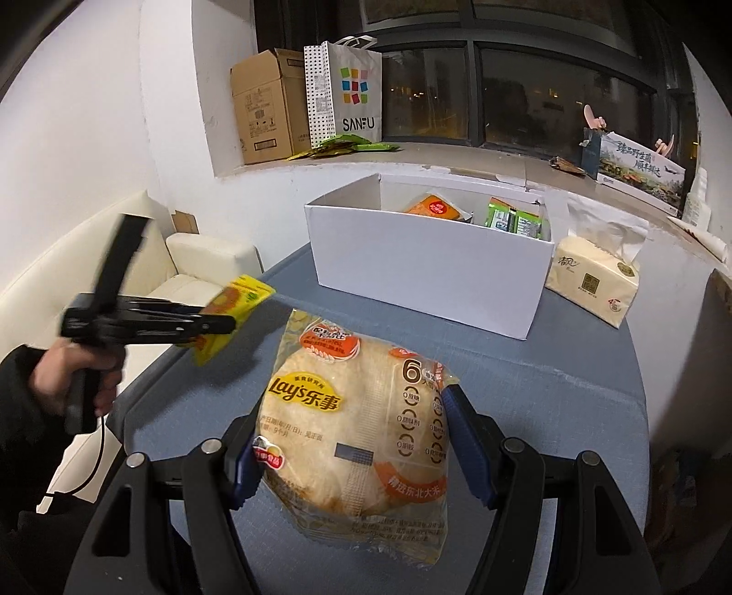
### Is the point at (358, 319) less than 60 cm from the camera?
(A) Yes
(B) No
A

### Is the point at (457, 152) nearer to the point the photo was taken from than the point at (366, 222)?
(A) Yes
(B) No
B

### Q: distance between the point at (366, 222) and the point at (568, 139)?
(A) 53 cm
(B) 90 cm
B

